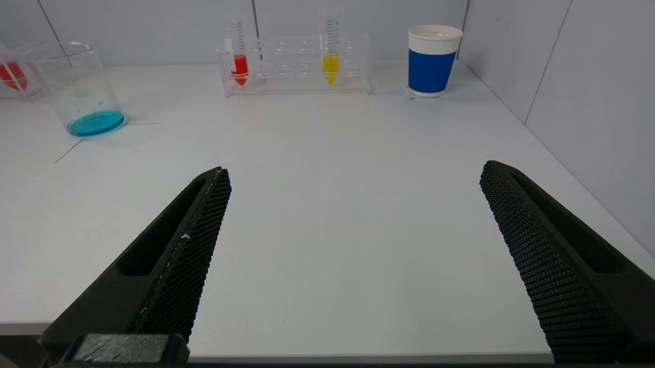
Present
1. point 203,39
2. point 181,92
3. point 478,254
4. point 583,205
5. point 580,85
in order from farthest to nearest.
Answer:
point 203,39, point 181,92, point 580,85, point 583,205, point 478,254

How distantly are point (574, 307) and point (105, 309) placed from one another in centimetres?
10.3

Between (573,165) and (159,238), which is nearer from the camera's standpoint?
(159,238)

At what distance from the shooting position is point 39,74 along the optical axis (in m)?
0.387

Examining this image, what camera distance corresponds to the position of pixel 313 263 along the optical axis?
0.864ft

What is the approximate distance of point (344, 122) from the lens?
45.1 centimetres

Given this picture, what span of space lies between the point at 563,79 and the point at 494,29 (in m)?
0.202

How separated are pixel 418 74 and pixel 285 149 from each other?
0.785ft

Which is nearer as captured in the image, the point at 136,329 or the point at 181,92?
the point at 136,329

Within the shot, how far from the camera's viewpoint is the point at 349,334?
21.7cm

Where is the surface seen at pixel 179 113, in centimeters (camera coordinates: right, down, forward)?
(-22.2, -11.1, 48.8)

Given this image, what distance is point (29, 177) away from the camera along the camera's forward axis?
36.8 centimetres

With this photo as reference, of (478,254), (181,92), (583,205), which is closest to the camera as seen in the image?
(478,254)

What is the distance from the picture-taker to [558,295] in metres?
0.081

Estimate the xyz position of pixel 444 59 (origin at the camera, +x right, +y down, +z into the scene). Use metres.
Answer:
(0.160, -0.181, 0.465)

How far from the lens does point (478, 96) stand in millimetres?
506

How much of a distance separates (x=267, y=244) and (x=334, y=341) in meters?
0.101

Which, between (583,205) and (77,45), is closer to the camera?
(583,205)

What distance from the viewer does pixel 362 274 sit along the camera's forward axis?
0.254 meters

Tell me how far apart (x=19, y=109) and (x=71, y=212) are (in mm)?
334

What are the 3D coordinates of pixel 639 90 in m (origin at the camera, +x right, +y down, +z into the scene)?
(0.254, -0.080, 0.271)

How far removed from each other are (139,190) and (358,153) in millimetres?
239

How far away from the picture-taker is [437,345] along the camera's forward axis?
0.685 feet
